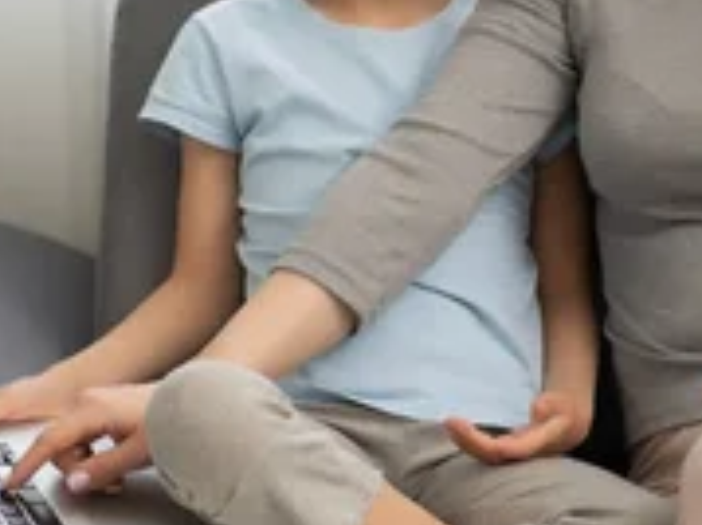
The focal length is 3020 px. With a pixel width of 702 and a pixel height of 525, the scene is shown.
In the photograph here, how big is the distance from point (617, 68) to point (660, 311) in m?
0.18

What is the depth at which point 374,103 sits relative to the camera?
7.33 ft

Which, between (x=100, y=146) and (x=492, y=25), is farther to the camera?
(x=100, y=146)

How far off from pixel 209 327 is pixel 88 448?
0.24 metres

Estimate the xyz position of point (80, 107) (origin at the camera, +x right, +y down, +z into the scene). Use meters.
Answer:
(-0.24, -0.14, 2.64)

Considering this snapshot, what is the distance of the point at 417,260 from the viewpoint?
2.15 meters

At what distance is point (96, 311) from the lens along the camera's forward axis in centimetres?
242

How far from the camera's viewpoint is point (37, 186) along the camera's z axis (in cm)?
265

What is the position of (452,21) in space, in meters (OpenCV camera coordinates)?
(0.08, -0.18, 2.27)

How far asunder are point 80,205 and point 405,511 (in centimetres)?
79

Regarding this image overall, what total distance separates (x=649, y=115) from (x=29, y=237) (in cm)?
66

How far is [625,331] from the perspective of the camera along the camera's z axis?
86.6 inches

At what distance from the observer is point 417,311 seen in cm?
219

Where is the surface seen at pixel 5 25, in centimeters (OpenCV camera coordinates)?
(-30, -21, 263)

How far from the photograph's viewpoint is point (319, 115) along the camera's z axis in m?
2.23

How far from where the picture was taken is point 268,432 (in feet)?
6.29

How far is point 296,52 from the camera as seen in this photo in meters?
2.25

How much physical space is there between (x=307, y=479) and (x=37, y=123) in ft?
2.67

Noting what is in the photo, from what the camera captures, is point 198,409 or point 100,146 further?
point 100,146

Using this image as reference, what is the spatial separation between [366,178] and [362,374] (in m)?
0.14

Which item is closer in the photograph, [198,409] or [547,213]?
[198,409]
